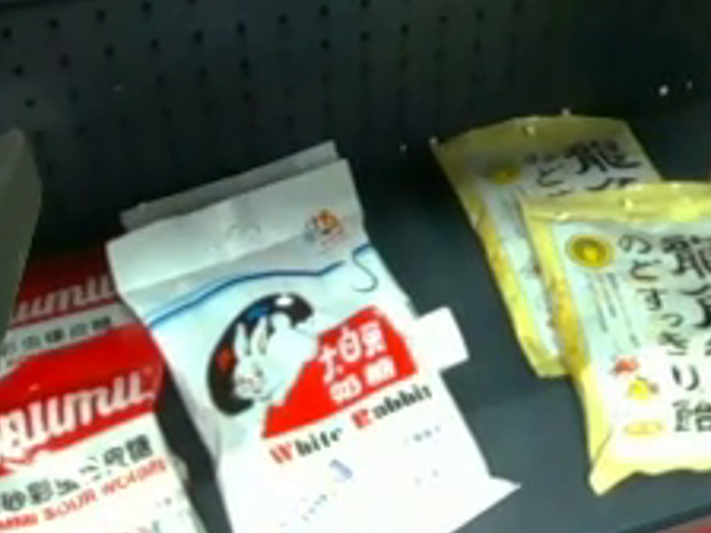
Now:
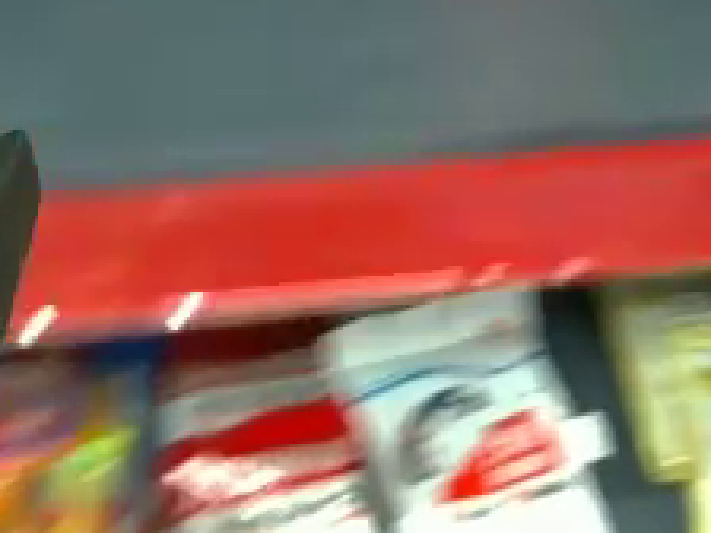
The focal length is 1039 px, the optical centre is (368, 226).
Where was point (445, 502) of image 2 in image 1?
[273, 434]
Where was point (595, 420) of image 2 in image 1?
[447, 316]
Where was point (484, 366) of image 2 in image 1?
[307, 267]
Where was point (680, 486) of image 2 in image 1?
[571, 376]
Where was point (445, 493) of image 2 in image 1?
[272, 423]
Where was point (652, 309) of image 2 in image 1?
[508, 182]
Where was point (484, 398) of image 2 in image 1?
[310, 304]
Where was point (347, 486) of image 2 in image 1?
[139, 435]
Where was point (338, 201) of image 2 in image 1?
out of view
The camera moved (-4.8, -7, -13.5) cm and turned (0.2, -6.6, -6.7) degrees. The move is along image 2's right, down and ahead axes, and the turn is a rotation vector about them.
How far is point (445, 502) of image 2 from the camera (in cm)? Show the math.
In image 1: (273, 434)
Lens distortion: small
With the camera's turn undone = (273, 434) rotated by (-0.2, 6.6, 6.7) degrees = (369, 431)
Shift in x = 369 - 445 = -76 px
Pixels from centre = 369 - 368 = 1 px
Depth = (focal length × move right - pixels from centre × move ahead) / shift = (1039 × (-4.8) - 1 × (-13.5)) / (-76) = (-4987.2 - (-13.5)) / (-76) = -4973.7 / (-76) = 65.4 cm
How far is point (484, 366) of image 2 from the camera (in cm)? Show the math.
In image 1: (307, 267)
Lens distortion: small
With the camera's turn undone = (307, 267) rotated by (-0.2, 6.6, 6.7) degrees = (422, 270)
Shift in y = 270 - 366 = -96 px
Pixels from centre = 270 - 226 = 44 px
Depth = (focal length × move down - pixels from centre × move ahead) / shift = (1039 × (-7) - 44 × (-13.5)) / (-96) = (-7273 - (-594)) / (-96) = -6679 / (-96) = 69.6 cm
